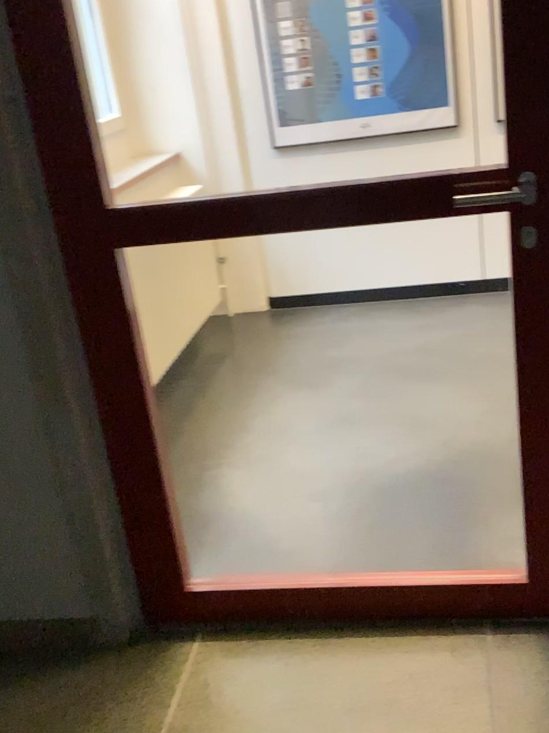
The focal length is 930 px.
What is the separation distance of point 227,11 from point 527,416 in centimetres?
307

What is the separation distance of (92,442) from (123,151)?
2791 mm

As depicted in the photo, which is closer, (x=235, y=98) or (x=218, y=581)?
(x=218, y=581)

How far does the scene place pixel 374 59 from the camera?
14.3 ft

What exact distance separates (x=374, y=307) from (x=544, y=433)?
105 inches

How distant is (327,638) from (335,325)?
2412mm

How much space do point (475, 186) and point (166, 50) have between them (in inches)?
119

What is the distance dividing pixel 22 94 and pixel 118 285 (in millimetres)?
458

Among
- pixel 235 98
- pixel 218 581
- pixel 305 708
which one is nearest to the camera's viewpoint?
pixel 305 708

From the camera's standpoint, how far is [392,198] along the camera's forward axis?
189 centimetres

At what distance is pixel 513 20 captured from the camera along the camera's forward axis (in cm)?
179

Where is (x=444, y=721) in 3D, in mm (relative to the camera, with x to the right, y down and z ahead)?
(361, 752, 1959)

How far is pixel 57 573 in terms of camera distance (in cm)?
237

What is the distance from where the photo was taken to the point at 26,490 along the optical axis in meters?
2.28

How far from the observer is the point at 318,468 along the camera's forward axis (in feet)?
10.3

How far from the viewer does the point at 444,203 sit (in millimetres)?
1881

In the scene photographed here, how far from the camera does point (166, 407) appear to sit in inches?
149

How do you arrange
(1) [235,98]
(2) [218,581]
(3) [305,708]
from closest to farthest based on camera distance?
(3) [305,708], (2) [218,581], (1) [235,98]

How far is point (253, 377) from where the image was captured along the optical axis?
4004 mm

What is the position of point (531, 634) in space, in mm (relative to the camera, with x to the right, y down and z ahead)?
(613, 638, 2194)

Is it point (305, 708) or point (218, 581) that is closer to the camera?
point (305, 708)

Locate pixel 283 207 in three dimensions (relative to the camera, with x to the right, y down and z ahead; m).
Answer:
(0.02, -0.33, 1.92)
